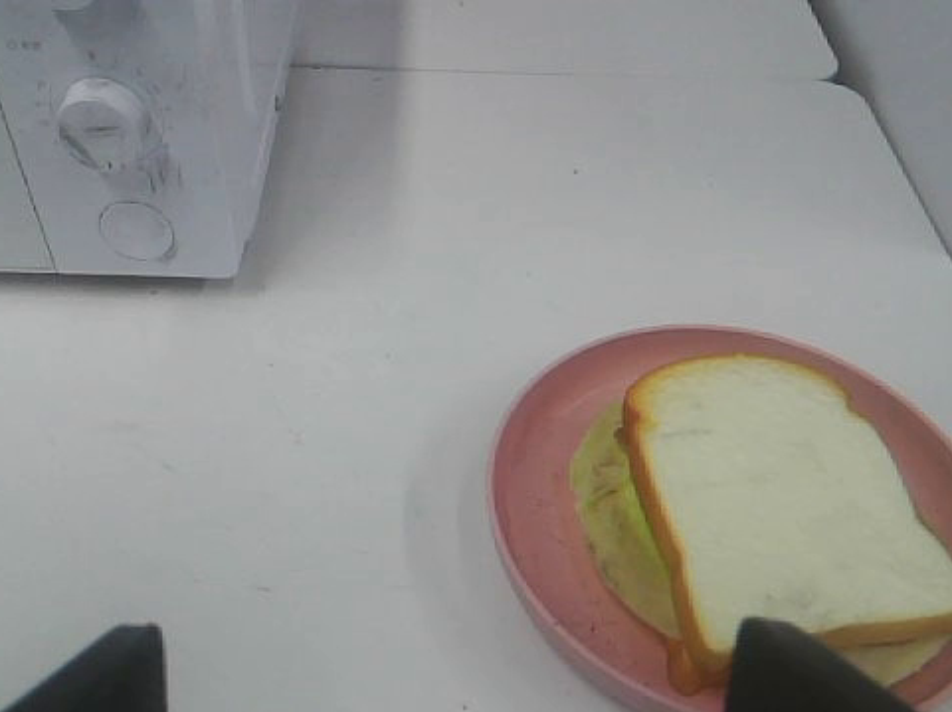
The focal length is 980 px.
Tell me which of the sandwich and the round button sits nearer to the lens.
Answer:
The sandwich is the nearer one.
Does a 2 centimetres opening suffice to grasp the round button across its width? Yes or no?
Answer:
No
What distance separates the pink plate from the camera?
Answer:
I'd estimate 41.6 centimetres.
